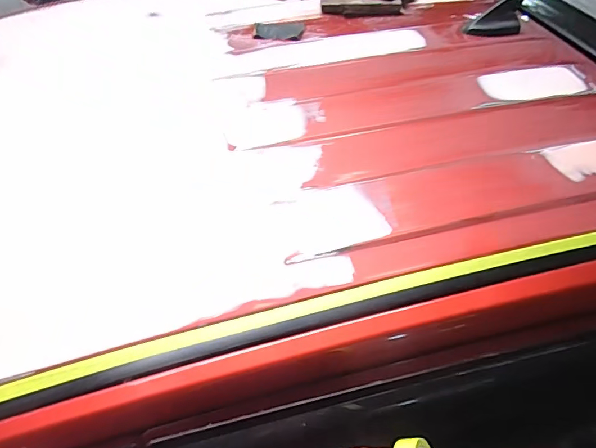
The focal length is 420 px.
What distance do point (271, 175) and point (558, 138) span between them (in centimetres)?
46.6

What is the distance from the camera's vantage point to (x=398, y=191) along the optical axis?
59.3 centimetres

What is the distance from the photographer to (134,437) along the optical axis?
0.473 meters

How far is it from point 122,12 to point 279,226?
803 mm

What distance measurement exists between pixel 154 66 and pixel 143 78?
0.050 m

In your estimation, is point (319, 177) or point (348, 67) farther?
point (348, 67)

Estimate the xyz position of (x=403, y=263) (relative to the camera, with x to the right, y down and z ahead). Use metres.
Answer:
(0.137, 0.051, 0.543)

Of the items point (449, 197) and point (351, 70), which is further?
point (351, 70)

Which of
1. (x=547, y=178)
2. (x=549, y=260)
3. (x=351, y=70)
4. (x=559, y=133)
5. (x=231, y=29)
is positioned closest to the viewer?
(x=549, y=260)

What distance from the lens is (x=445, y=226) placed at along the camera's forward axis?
564 mm

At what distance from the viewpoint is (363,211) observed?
580 mm

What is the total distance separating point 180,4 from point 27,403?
92.2 centimetres

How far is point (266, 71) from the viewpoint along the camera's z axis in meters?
0.826

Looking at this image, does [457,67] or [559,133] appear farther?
[457,67]

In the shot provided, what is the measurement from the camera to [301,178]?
2.043ft

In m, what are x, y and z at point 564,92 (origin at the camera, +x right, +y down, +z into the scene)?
(0.491, -0.243, 0.774)

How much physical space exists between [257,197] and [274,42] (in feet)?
1.488

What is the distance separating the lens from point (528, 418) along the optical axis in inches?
36.86

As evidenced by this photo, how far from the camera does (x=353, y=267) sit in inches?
21.06

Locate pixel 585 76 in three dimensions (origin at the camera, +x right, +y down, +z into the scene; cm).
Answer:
(55.3, -28.4, 80.7)

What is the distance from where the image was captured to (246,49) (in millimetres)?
881

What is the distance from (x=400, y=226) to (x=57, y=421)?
0.459 meters

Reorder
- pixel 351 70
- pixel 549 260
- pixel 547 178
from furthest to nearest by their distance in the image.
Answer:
pixel 351 70
pixel 547 178
pixel 549 260
